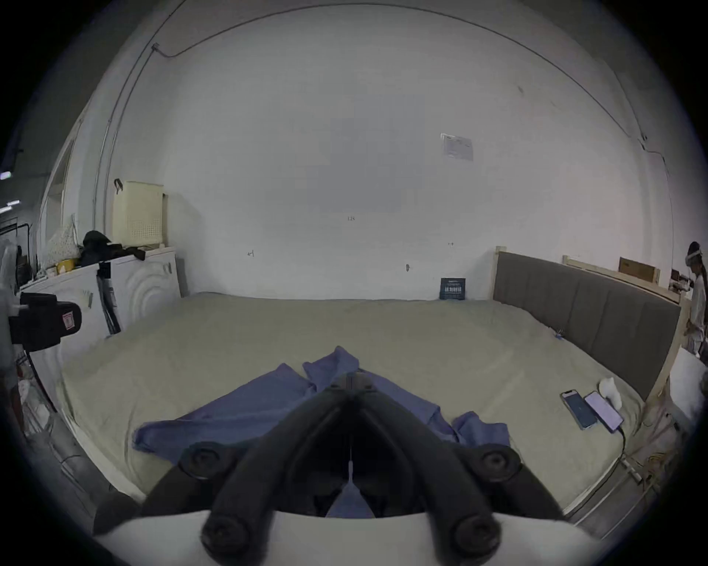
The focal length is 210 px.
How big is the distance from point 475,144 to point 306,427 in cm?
156.5

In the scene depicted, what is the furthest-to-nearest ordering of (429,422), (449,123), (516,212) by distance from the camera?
(516,212)
(449,123)
(429,422)

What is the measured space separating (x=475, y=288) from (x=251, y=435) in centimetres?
137.5

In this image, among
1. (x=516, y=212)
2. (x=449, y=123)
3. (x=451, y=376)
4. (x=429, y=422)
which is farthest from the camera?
(x=516, y=212)

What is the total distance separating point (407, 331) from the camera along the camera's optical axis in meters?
0.778

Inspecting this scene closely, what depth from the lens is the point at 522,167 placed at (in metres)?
1.014

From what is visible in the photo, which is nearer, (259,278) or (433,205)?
(433,205)

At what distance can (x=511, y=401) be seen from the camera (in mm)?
363

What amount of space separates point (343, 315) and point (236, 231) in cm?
88.5

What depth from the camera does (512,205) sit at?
1.086 m

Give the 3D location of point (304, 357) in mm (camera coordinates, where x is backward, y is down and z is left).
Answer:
(-599, 224, 152)

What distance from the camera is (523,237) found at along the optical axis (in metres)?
1.126

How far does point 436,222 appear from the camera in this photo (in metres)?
1.142

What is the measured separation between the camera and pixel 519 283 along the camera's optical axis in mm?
874

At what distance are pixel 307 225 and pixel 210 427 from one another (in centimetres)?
107.9

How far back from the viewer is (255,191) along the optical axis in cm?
112.3

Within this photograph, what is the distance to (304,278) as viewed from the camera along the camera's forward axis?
123.4 cm

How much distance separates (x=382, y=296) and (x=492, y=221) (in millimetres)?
872

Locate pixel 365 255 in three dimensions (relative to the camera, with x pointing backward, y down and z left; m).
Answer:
(-1.196, -0.161, -0.064)

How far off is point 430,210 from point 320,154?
727 millimetres

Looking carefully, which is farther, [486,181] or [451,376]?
[486,181]

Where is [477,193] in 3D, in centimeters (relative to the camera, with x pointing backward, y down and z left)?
(-108.8, -56.5, -77.1)
